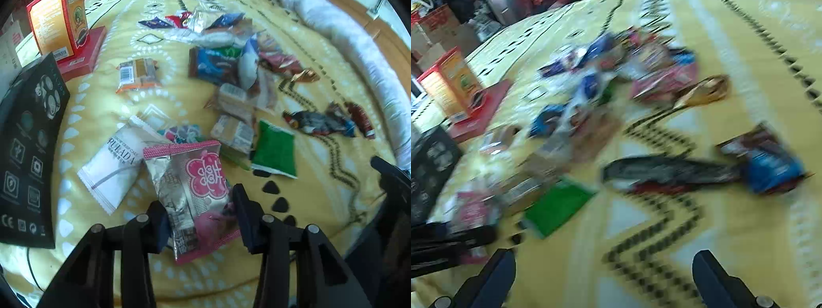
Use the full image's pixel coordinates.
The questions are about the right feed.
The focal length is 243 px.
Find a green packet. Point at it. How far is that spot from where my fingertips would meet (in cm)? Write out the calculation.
Where the fingertips would meet: pixel (607, 253), depth ≈ 12.9 cm
Green packet: pixel (559, 208), depth ≈ 21.6 cm
Forward = object depth − fingertip depth = 21.6 − 12.9 = 8.7 cm
Right of the fingertips ≈ -4.3 cm
Down from the fingertips ≈ -1.7 cm
Total distance = √(forward² + right² + down²) = √(8.7² + (-4.3)² + (-1.7)²) = 9.9 cm
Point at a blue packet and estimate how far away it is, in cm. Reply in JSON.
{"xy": [769, 164], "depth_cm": 14.6}
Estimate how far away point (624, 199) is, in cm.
20.0
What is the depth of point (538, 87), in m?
0.407
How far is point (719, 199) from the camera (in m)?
0.168
